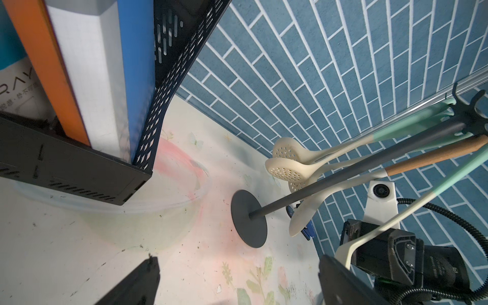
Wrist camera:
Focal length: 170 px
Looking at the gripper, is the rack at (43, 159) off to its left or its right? left
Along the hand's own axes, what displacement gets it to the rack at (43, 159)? left by 0.175 m, then up by 0.022 m, then forward by 0.076 m
